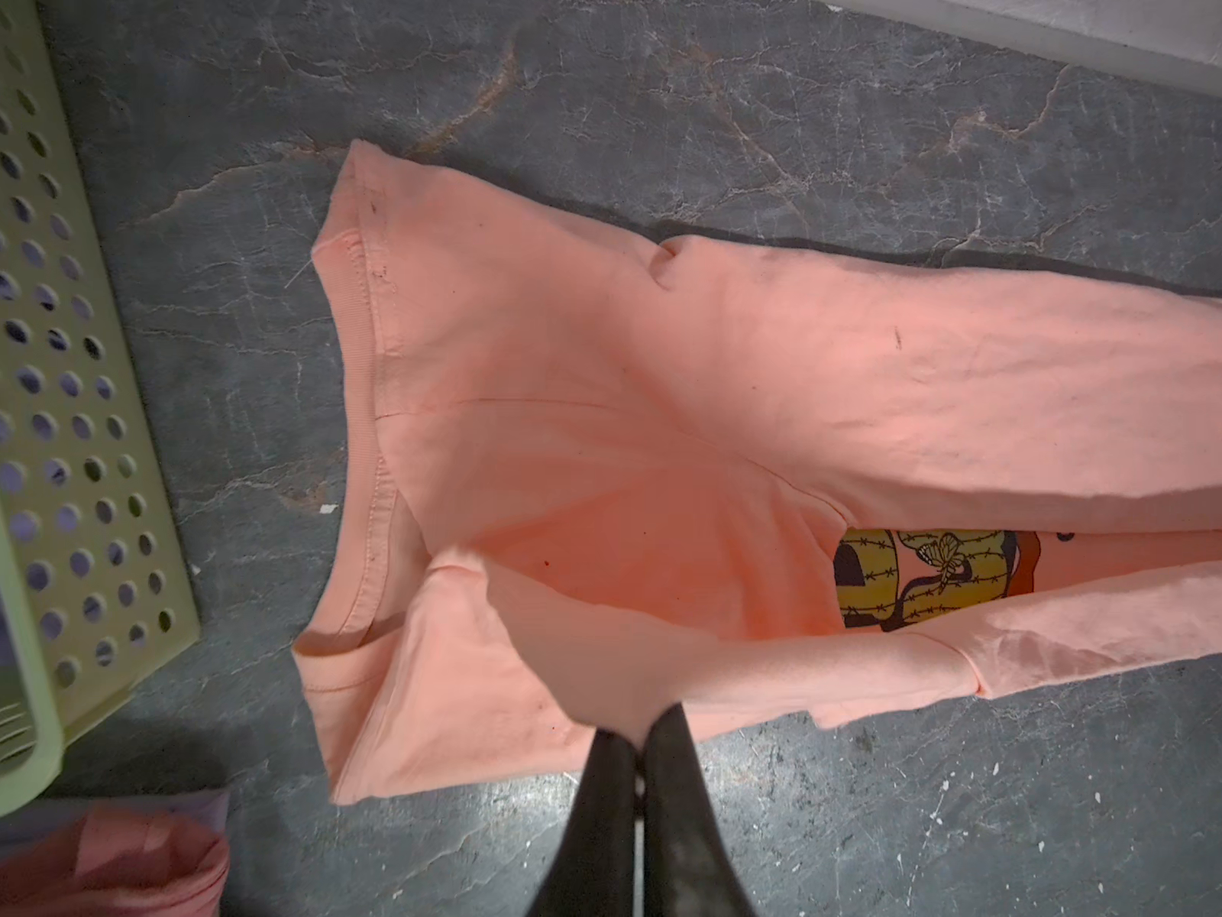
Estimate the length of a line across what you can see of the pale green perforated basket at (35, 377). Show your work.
Physical span ≈ 24.5 cm
Edge pixels: (54, 83), (54, 775)
Span in pixels = 775 - 83 = 692 px
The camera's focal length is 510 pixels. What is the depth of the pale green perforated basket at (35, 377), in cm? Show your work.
Depth = focal length * physical span / span in pixels = 510 * 24.5 / 692 = 18.1 cm
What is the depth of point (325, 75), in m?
0.24
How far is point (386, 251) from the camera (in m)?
0.23
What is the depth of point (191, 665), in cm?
22.8
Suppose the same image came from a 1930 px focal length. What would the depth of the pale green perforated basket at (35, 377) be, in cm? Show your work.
Depth = focal length * physical span / span in pixels = 1930 * 24.5 / 692 = 68.3 cm
